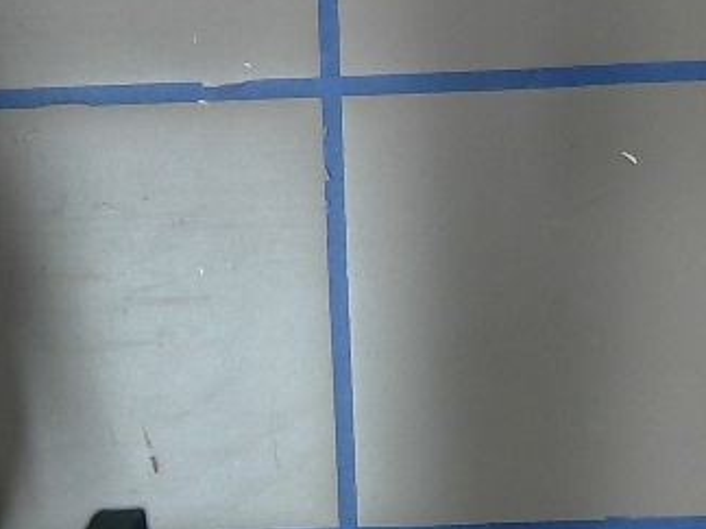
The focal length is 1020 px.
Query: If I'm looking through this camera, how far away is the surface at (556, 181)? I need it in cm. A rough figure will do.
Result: 50 centimetres
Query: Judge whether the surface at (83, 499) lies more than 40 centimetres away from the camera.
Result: Yes
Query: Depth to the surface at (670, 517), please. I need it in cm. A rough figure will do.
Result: 53 centimetres
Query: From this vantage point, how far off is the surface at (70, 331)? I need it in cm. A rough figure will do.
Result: 53 centimetres
